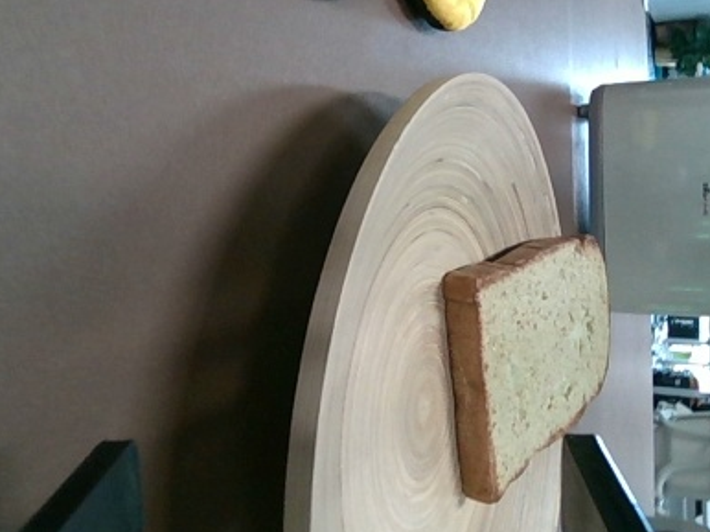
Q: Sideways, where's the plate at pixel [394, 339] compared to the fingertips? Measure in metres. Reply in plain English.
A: Just about 0.008 meters right.
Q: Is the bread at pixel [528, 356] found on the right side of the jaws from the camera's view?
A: yep
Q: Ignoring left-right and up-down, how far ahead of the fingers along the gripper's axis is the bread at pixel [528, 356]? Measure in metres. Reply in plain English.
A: The bread at pixel [528, 356] is 0.203 meters ahead.
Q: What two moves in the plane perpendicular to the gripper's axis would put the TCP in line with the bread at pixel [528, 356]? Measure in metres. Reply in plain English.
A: You'd move 0.077 meters right and 0.047 meters down.
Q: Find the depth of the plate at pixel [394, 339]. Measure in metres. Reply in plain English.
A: Maybe 0.287 meters.
